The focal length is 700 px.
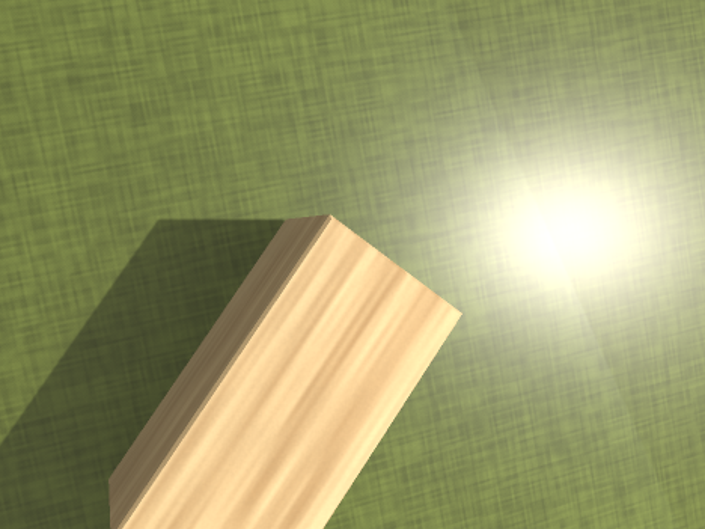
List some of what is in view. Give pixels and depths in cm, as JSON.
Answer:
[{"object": "block", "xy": [276, 413], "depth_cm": 17.2}]

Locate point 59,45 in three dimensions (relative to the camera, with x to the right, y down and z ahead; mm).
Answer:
(-83, -62, 192)

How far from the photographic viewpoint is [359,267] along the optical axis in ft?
0.585

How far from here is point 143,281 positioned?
0.663ft

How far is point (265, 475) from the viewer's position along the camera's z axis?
17.2 centimetres

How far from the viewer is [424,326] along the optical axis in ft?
0.607

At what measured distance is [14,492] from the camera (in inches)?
7.53

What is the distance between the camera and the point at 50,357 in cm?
19.4

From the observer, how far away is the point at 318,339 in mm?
175

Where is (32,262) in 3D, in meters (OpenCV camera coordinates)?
(-0.091, 0.000, 0.191)

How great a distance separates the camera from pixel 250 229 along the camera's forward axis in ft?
0.699
